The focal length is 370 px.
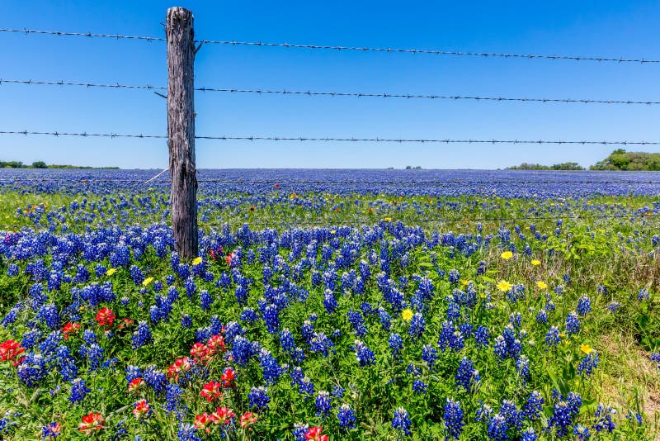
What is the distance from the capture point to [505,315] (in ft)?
11.8

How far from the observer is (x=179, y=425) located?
91.5 inches

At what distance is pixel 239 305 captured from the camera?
3602 mm

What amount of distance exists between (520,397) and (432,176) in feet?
83.4

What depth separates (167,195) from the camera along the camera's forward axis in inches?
450

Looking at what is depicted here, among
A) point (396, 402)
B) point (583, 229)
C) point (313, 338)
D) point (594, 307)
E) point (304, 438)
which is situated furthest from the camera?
point (583, 229)

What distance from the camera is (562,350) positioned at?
295 centimetres

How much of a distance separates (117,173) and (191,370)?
1157 inches

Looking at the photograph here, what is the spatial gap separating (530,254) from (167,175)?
21147 millimetres

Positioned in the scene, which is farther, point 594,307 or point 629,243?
point 629,243

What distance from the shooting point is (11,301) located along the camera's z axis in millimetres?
4008

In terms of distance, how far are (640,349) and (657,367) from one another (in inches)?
17.7

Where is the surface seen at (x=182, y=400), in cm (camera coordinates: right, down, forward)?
(-97, 119, 244)

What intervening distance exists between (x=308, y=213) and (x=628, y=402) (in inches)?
254

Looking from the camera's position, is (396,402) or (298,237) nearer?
(396,402)

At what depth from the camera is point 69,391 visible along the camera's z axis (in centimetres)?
251

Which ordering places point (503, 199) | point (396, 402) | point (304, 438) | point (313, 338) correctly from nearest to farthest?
point (304, 438)
point (396, 402)
point (313, 338)
point (503, 199)

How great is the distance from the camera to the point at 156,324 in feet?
11.2

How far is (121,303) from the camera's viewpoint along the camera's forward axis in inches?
144

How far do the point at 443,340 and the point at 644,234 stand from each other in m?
5.94

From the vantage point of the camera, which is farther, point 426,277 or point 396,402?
point 426,277

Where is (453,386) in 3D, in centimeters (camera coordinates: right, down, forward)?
(84, 112, 250)

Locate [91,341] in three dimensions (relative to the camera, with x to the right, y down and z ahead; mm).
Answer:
(-1923, 977, 2984)
